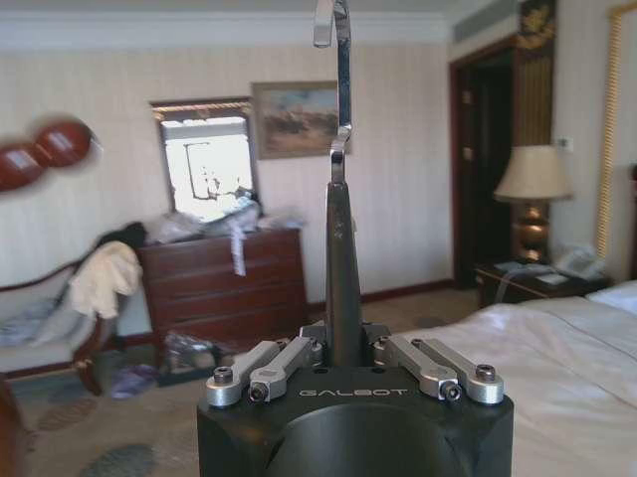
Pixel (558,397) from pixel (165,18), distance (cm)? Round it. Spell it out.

Three hundred thirty-six centimetres

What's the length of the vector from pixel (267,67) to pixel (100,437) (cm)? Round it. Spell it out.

Two hundred eighty-two centimetres

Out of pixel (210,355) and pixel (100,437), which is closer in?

Pixel (100,437)

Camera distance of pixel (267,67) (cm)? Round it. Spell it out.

Three hundred sixteen centimetres

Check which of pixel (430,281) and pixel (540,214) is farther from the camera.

Pixel (430,281)

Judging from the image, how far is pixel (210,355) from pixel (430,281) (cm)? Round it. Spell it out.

Two hundred twenty-two centimetres

